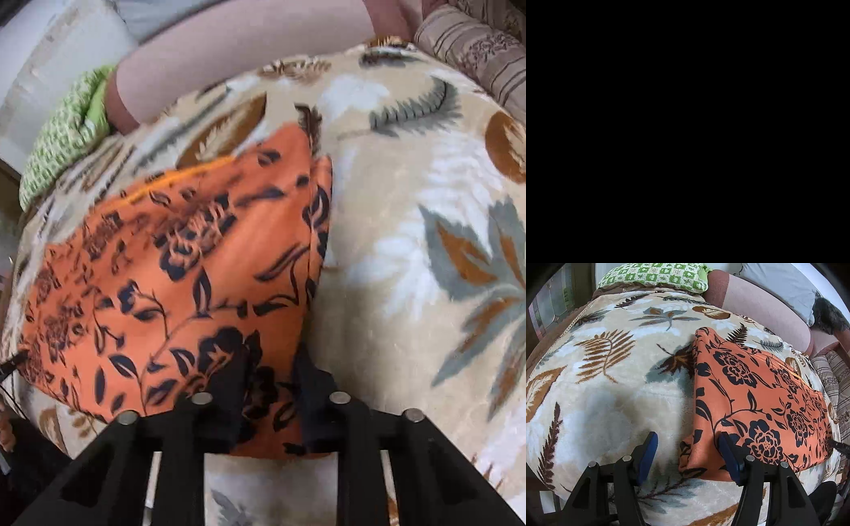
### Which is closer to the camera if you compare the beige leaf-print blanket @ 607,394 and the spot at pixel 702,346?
beige leaf-print blanket @ 607,394

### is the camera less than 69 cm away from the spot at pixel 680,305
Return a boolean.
True

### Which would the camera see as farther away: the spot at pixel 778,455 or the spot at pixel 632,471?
spot at pixel 778,455

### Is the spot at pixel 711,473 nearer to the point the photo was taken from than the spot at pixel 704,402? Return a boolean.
True

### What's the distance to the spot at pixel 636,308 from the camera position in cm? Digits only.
27.9

